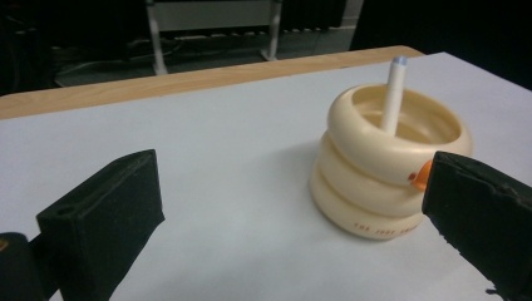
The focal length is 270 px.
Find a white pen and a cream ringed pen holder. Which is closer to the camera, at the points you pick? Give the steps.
White pen: pixel (398, 68), depth ≈ 21.2 cm
Cream ringed pen holder: pixel (370, 161), depth ≈ 17.7 cm
Compare the depths: 17.7 < 21.2
Closer: cream ringed pen holder
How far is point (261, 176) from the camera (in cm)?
26.9
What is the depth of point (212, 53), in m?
1.954
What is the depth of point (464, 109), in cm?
41.3
